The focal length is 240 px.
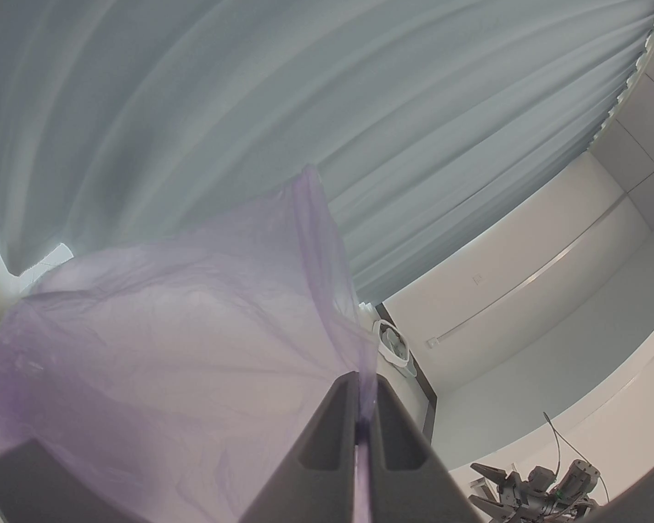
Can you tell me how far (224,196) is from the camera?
494 mm

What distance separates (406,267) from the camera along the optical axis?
147.7cm

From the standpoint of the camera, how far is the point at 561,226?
1463 mm

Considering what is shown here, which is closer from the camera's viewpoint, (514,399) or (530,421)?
(530,421)

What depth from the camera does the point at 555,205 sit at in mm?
1499

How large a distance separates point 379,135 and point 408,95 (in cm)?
13.6

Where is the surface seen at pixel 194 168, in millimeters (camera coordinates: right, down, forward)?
(-257, -173, 410)

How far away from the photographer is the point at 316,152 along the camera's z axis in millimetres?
447

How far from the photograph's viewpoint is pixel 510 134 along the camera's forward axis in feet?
2.192

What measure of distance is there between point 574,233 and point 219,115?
100.35 inches

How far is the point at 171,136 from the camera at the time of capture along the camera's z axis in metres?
0.291

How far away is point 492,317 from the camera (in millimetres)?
1652

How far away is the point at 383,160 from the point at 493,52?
1.291 ft

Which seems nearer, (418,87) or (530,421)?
(418,87)

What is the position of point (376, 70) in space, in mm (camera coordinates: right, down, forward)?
(86, -363, 367)

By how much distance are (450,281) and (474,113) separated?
160.5 cm

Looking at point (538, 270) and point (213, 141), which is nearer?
point (213, 141)

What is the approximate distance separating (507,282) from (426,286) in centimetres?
70.1

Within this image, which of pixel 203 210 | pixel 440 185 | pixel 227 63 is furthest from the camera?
pixel 440 185

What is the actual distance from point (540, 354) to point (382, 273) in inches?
54.78

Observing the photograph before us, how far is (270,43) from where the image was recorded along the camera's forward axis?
0.229 meters

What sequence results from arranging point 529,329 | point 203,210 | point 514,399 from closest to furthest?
point 203,210
point 514,399
point 529,329

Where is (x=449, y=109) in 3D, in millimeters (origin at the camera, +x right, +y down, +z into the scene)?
(305, -390, 488)
